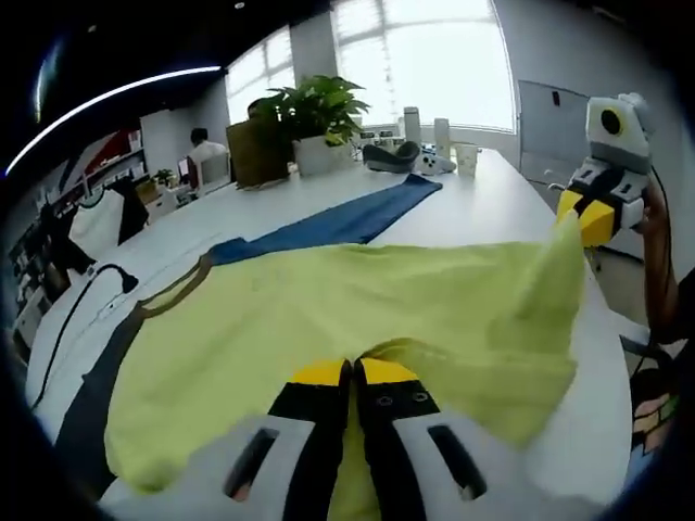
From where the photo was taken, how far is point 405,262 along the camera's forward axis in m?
0.210

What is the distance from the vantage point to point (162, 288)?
22.7cm

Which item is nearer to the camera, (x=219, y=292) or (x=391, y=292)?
(x=391, y=292)

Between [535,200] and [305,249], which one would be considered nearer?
[305,249]

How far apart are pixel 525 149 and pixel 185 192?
132.57 inches

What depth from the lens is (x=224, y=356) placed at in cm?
13.6

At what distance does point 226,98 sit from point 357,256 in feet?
14.748

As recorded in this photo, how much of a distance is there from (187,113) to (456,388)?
579.9 cm

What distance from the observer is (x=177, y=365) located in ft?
0.408

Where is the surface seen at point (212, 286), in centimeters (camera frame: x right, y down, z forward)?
(-15.8, 3.2, 21.6)

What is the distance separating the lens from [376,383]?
0.270 ft

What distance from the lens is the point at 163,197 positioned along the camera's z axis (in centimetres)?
182.3

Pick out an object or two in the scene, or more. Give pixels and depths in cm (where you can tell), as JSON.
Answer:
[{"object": "black cable", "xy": [72, 312]}, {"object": "yellow-green garment", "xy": [326, 315], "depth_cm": 16.8}, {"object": "potted plant", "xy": [310, 109], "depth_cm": 58.7}]

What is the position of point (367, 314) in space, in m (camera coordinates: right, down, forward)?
(0.009, 0.042, 0.165)

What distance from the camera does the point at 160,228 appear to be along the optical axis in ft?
1.696

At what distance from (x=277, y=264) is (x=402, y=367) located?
18.3 centimetres

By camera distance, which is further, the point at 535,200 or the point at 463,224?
the point at 535,200

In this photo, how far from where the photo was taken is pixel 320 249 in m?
0.253
